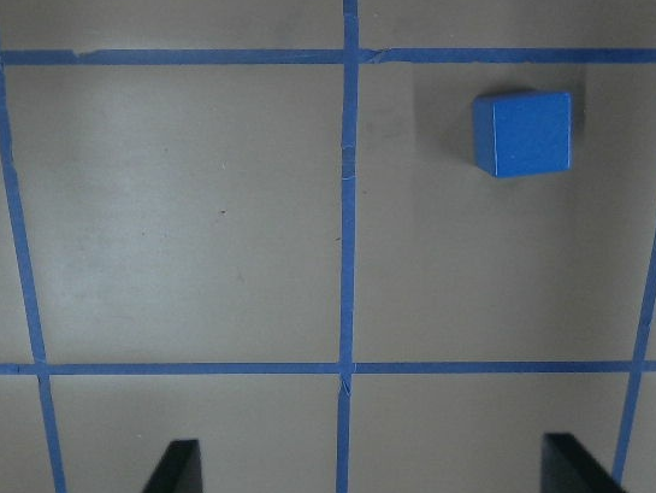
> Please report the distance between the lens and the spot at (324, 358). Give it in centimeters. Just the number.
44.9
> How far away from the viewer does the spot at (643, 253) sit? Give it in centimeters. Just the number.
42.8
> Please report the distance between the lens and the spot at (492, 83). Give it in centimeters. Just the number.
39.1
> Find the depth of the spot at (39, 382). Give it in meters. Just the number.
0.452
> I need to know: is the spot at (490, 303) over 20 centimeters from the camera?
Yes
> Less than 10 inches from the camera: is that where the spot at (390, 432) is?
No
